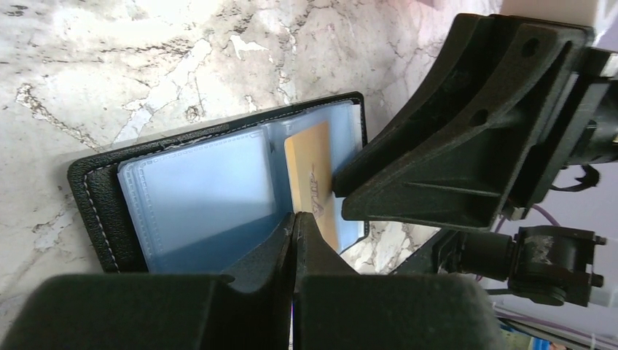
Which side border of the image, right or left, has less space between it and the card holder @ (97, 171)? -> left
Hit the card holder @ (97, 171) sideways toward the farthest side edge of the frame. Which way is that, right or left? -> right
